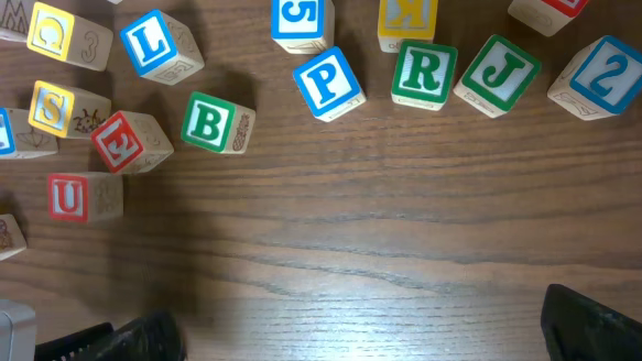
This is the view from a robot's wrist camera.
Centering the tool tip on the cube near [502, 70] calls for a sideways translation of 7.8 cm right.
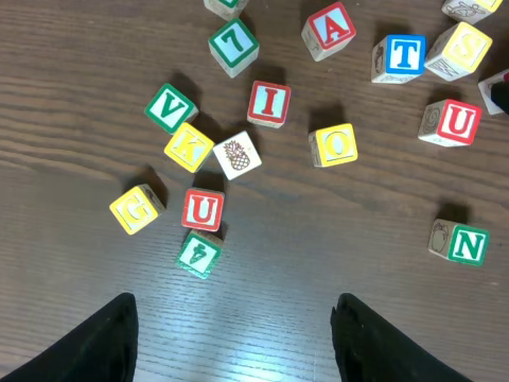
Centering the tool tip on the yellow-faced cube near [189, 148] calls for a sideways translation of 3.4 cm left.
